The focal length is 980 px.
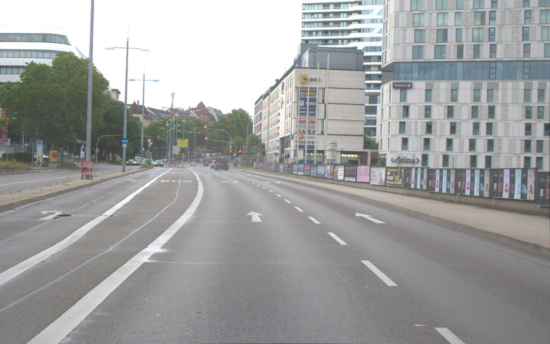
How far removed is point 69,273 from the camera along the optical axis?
13.6m

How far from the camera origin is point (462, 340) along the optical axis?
875cm

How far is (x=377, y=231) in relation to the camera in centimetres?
2284

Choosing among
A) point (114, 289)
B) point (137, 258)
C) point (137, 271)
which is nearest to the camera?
point (114, 289)

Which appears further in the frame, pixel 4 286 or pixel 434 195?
pixel 434 195

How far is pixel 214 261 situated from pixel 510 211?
15.9 m

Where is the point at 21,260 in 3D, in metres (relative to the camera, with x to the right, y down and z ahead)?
(-3.91, 1.42, 15.24)

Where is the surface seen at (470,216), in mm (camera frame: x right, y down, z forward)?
(5531, 1343, 27512)

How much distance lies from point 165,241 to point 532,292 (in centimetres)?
863

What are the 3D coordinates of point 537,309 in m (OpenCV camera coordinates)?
(2.90, 1.53, 10.76)

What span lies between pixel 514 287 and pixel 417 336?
4276 mm

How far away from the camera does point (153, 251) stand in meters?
17.2

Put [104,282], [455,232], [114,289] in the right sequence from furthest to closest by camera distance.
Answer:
1. [455,232]
2. [104,282]
3. [114,289]

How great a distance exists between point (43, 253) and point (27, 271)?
2.72 meters

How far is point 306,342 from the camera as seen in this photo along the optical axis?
8.60 metres

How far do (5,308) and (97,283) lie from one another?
2.15 metres

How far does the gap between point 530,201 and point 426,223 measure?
3.05 metres

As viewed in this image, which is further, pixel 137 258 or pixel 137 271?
pixel 137 258

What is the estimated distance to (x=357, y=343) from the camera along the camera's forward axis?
8.65 m

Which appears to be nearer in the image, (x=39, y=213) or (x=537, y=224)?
(x=537, y=224)

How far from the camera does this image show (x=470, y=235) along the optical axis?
22.2m

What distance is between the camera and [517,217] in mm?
27262

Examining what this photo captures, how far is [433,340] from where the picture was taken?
8797 mm
